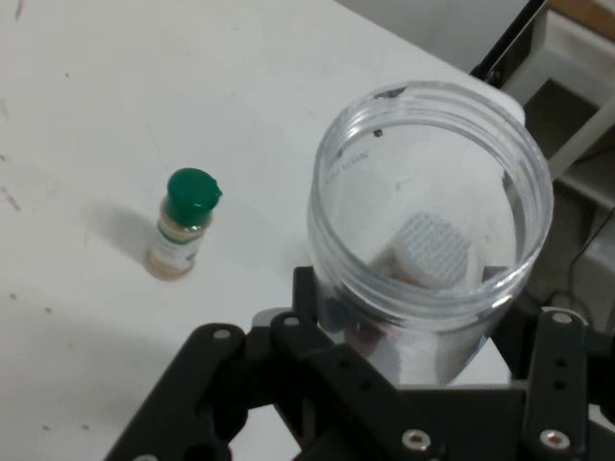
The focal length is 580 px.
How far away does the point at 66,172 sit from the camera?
487mm

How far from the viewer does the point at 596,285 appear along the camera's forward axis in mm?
1441

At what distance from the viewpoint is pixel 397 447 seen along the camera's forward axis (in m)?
0.093

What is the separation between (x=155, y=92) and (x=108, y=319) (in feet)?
0.795

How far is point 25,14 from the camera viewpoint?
1.848ft

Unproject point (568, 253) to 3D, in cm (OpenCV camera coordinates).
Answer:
(65.0, 5.7, 146.7)

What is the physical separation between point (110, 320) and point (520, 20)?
69.7cm

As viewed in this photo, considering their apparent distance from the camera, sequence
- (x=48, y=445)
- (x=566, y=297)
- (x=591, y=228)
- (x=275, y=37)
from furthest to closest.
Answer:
(x=591, y=228), (x=566, y=297), (x=275, y=37), (x=48, y=445)

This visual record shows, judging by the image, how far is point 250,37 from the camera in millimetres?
665

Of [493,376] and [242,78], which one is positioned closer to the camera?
[493,376]

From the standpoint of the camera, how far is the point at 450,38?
101.5 centimetres

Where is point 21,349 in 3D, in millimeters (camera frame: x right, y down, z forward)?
(-196, 82, 402)

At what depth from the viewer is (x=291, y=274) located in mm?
513

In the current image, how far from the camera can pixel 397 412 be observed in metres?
0.101

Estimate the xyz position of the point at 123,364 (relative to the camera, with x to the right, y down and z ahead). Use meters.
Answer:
(-0.133, 0.097, 0.421)

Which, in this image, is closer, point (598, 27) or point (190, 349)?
point (190, 349)

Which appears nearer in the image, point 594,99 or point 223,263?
point 223,263

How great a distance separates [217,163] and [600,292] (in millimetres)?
1210

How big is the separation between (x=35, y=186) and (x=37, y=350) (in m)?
0.138

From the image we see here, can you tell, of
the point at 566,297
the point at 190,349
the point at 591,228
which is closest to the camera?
the point at 190,349

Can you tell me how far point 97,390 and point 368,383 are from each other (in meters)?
0.344

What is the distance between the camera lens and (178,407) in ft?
0.366

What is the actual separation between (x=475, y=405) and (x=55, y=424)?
348mm
